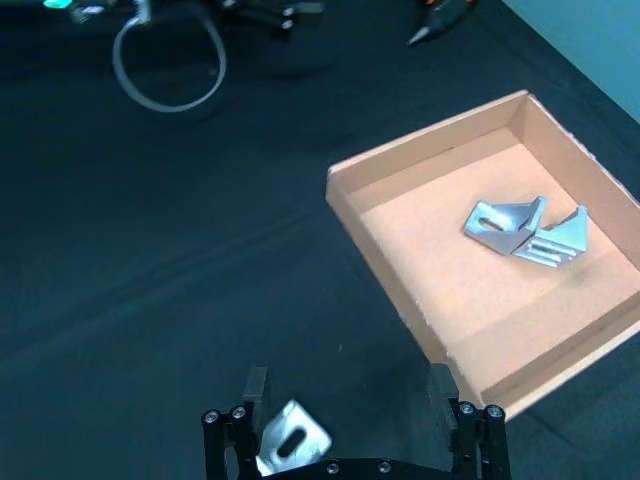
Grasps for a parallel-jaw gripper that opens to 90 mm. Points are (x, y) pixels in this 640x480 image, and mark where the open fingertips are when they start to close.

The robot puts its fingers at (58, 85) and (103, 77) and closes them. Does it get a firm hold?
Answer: No

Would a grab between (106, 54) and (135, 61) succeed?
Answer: Yes

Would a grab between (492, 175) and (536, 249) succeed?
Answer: No

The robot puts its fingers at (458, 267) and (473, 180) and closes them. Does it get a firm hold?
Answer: No

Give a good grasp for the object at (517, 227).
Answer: [[517, 197], [559, 276]]

